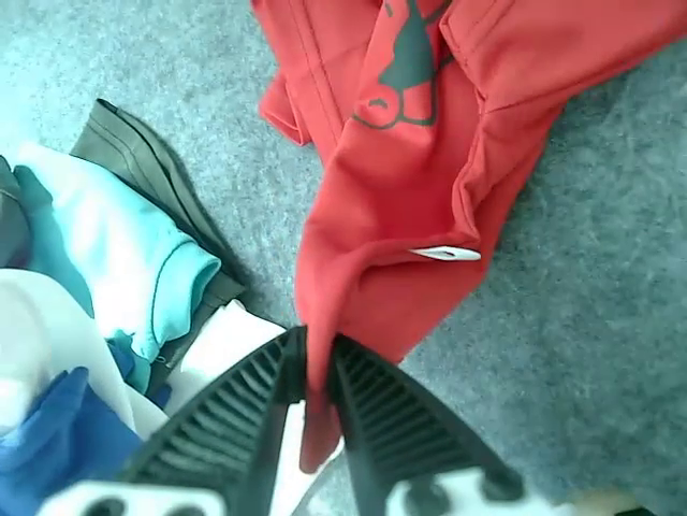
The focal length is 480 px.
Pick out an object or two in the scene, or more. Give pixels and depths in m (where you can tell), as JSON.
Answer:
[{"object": "white cloth", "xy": [38, 324], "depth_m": 0.177}, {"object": "small white label", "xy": [447, 253]}, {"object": "turquoise shirt", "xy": [119, 253], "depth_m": 0.259}, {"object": "blue cloth", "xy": [54, 450], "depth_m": 0.177}, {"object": "dark olive garment", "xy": [145, 172], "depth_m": 0.293}]

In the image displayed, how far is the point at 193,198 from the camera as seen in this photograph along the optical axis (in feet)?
0.94

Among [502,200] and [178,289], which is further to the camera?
[178,289]

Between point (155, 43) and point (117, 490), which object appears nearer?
point (117, 490)

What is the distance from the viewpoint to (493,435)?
0.710 ft

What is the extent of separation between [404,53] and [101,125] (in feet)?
0.69

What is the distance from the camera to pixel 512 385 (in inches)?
8.53

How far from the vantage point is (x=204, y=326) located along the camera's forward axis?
0.26 metres

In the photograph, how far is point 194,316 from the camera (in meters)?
0.26

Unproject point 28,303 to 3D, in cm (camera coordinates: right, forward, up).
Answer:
(-11.3, 17.5, -1.6)

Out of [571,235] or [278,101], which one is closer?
[571,235]

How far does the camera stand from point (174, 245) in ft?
0.82

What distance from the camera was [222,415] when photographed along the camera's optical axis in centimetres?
9.6

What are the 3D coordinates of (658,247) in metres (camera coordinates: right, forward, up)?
(0.132, 0.203, 0.005)

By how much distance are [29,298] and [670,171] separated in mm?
258

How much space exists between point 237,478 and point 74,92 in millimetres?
343

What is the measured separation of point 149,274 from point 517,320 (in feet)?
0.59

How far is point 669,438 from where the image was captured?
0.19 metres
